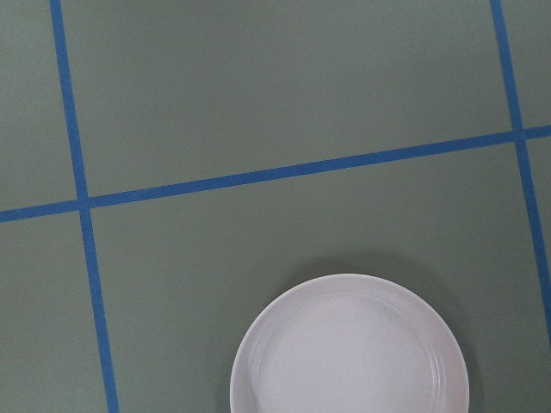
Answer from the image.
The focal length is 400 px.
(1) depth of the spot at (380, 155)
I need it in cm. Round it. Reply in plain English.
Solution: The depth is 36cm.
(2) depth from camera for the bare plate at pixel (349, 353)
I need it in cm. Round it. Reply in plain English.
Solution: Somewhere near 35cm.
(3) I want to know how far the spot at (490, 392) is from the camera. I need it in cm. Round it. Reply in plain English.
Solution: Estimated at 36cm.
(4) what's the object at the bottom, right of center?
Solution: a pale pink plate
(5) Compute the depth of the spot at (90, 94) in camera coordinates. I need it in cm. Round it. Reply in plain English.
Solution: Depth: 37cm.
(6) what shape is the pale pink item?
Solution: It's round, with part of it cut off by the frame.
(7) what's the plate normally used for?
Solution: serving or holding food
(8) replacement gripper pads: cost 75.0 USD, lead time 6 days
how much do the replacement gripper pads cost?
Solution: The replacement gripper pads cost 75.0 USD.
